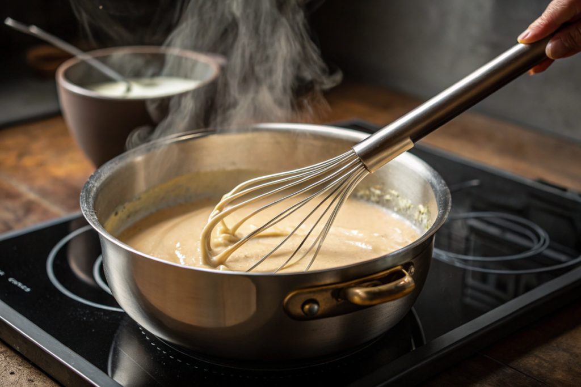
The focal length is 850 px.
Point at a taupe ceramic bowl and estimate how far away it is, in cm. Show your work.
Location: (122, 113)
Edges: (67, 123), (209, 55)
Apparent span = √((209 - 67)² + (123 - 55)²) = 157 px
Real span ≈ 14.0 cm
Depth = focal length × real span / apparent span = 850 × 14.0 / 157 = 75.8 cm
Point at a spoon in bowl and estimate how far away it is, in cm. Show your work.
Location: (69, 50)
Edges: (6, 17), (130, 83)
Apparent span = √((130 - 6)² + (83 - 17)²) = 140 px
Real span ≈ 13.5 cm
Depth = focal length × real span / apparent span = 850 × 13.5 / 140 = 82.0 cm
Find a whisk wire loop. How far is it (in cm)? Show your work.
Location: (331, 183)
Edges: (201, 246), (365, 168)
Apparent span = √((365 - 201)² + (246 - 168)²) = 182 px
Real span ≈ 12.1 cm
Depth = focal length × real span / apparent span = 850 × 12.1 / 182 = 56.5 cm
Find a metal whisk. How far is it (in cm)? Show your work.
Location: (358, 161)
Edges: (203, 254), (550, 37)
Apparent span = √((550 - 203)² + (254 - 37)²) = 409 px
Real span ≈ 26.6 cm
Depth = focal length × real span / apparent span = 850 × 26.6 / 409 = 55.3 cm
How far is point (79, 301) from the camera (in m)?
0.598
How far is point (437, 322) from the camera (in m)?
0.578
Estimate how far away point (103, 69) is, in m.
0.812
